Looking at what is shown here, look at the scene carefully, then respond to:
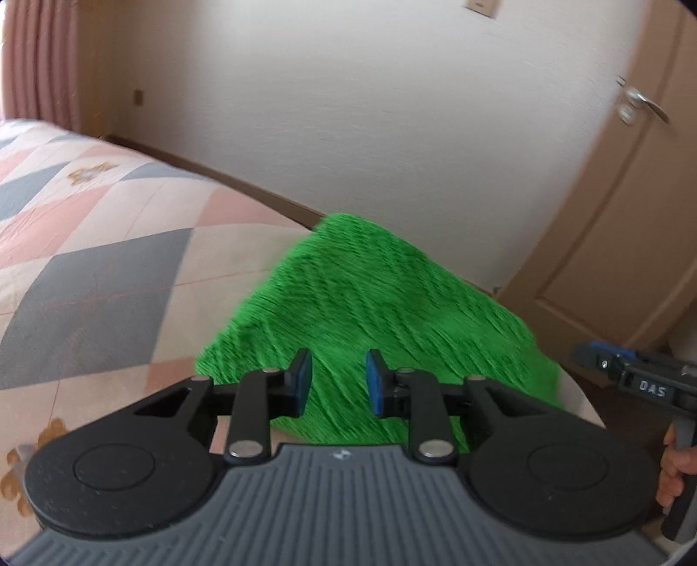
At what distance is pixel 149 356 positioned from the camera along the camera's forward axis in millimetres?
194

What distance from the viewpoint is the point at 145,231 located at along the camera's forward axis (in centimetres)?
26.0

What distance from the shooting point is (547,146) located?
33.92 inches

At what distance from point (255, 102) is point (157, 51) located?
0.662 m

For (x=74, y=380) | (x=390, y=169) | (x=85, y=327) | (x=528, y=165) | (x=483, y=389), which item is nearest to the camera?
(x=483, y=389)

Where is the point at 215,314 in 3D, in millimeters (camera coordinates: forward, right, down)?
(239, -100, 29)

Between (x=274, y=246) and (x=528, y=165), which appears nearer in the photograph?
(x=274, y=246)

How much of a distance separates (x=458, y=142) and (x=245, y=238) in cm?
94.9

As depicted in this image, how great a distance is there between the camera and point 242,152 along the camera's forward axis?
1.351 metres

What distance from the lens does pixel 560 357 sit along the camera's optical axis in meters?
1.176

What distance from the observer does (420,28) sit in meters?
0.783

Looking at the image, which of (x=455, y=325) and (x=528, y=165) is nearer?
(x=455, y=325)

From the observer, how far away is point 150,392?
0.178m

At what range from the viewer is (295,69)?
1.015 m

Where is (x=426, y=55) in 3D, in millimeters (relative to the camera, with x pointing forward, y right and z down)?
(838, 269, -716)

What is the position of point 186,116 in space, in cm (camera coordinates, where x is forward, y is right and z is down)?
(131.3, -76.5, -78.7)

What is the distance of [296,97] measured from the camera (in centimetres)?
109.4

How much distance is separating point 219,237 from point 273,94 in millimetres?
1081

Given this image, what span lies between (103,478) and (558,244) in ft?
3.958

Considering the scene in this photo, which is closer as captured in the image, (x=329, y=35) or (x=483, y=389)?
(x=483, y=389)

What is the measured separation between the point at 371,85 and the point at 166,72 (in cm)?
102.6

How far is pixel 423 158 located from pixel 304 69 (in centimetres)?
55.3

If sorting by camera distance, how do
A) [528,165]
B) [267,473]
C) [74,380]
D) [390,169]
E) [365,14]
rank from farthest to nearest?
[390,169]
[528,165]
[365,14]
[74,380]
[267,473]
